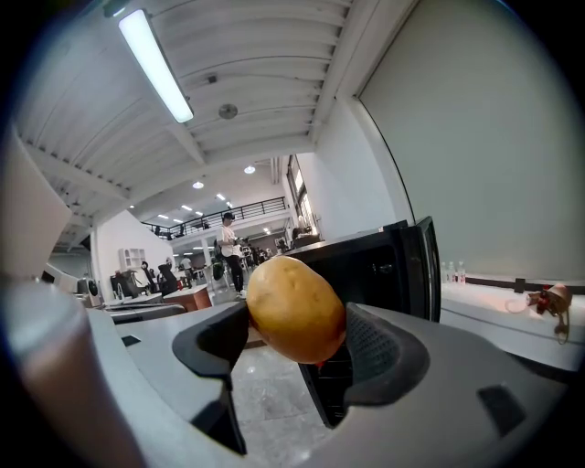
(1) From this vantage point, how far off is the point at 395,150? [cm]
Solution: 114.6 cm
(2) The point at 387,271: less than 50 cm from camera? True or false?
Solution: true
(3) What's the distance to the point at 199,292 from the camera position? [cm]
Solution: 189.6 cm
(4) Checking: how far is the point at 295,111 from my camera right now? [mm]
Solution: 1816 mm
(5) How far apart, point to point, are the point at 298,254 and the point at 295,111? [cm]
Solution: 251.3 cm
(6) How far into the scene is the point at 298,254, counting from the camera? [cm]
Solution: 39.2 cm
